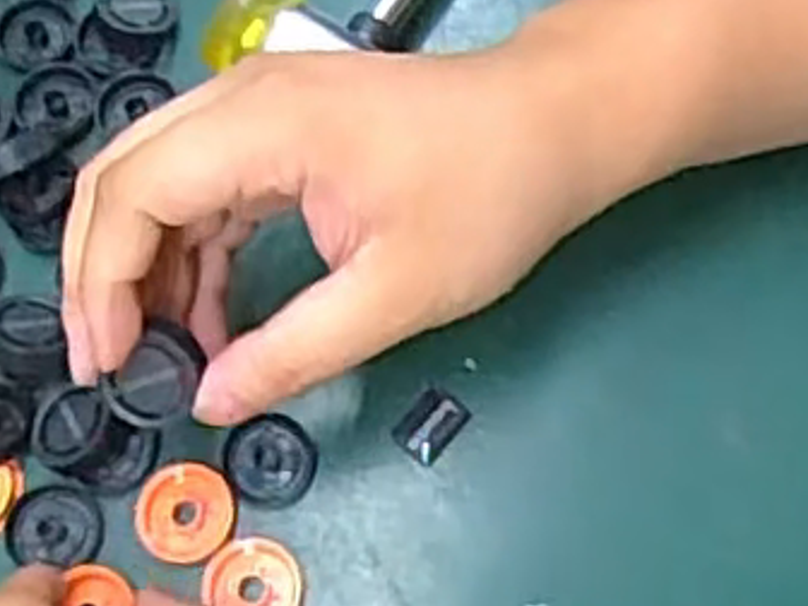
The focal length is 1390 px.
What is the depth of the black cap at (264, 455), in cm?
38.6
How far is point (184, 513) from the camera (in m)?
0.38
